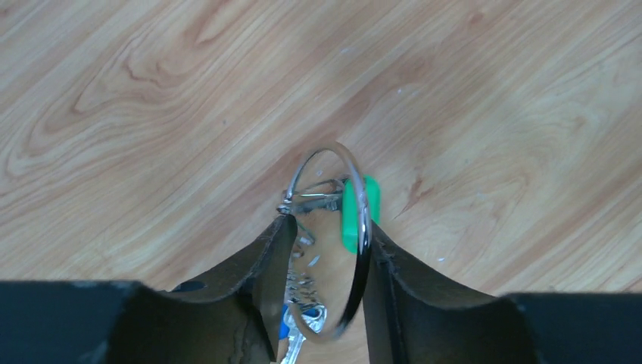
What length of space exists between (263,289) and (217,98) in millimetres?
147

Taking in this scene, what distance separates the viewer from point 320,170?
0.652 feet

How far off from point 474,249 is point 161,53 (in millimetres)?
224

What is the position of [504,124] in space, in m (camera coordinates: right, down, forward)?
(0.109, -0.037, 0.199)

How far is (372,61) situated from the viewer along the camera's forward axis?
0.642 feet

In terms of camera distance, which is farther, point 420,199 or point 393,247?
point 420,199

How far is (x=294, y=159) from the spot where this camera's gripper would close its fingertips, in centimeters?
6.2

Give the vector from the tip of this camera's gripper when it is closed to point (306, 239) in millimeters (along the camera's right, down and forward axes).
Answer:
(-11, 15, 50)

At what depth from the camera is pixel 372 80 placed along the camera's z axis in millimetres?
196

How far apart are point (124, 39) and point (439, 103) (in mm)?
192

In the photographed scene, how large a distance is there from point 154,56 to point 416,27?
0.16 m

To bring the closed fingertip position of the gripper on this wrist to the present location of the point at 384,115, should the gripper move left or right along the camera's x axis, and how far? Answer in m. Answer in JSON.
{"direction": "right", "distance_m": 0.037}

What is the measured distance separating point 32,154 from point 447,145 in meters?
0.25

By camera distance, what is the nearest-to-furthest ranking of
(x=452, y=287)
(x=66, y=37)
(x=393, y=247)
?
(x=452, y=287), (x=393, y=247), (x=66, y=37)

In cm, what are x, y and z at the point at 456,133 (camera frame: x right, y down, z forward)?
(7.9, -3.1, 19.9)

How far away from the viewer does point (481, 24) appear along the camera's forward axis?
19.6cm

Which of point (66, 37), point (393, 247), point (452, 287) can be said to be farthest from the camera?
point (66, 37)

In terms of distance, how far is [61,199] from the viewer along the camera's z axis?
0.20 meters

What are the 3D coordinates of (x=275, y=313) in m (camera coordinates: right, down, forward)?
(-0.016, 0.040, 0.102)

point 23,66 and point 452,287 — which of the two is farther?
point 23,66

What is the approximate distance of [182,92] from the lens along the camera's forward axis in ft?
0.64

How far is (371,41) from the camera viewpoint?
0.640 ft

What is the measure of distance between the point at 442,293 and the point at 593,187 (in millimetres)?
196

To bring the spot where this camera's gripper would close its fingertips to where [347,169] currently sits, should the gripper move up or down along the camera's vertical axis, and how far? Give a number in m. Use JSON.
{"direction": "up", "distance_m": 0.027}

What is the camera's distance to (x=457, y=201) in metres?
0.20

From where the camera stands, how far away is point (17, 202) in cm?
19.7

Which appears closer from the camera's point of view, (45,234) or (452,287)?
(452,287)
